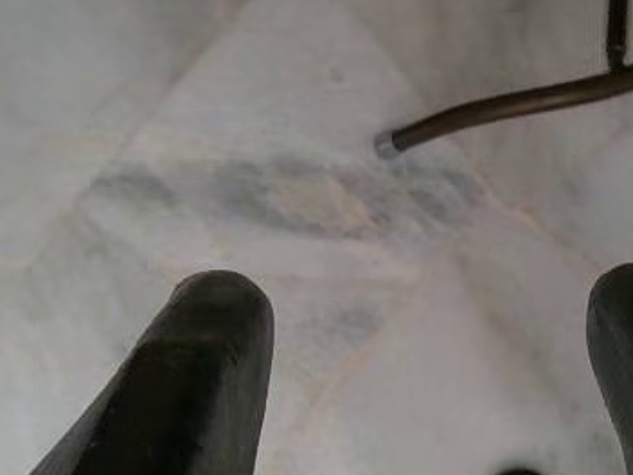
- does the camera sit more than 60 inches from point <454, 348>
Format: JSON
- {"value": false}
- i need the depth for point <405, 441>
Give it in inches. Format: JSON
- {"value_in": 25.5}
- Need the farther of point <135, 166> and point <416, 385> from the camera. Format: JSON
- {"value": "point <135, 166>"}
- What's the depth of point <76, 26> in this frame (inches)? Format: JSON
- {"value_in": 33.2}
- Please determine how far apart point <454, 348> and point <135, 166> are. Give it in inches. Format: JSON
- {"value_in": 14.5}
